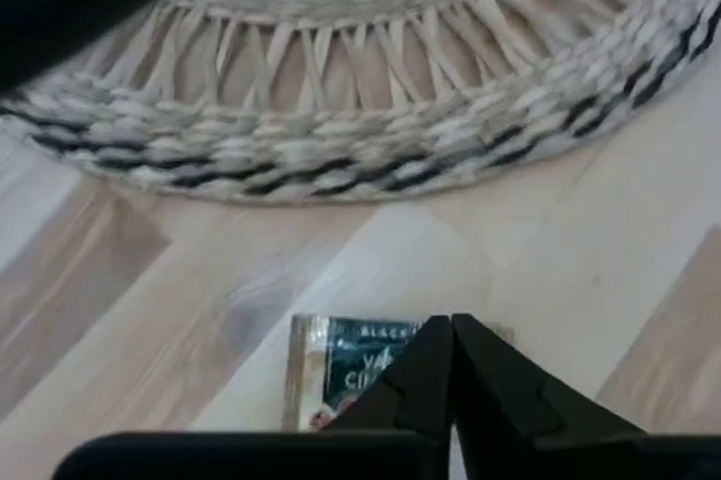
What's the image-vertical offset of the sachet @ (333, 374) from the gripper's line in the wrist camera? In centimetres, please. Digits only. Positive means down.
2.7
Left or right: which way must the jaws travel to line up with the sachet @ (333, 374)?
left
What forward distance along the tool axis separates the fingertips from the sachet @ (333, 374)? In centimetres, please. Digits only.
2.7
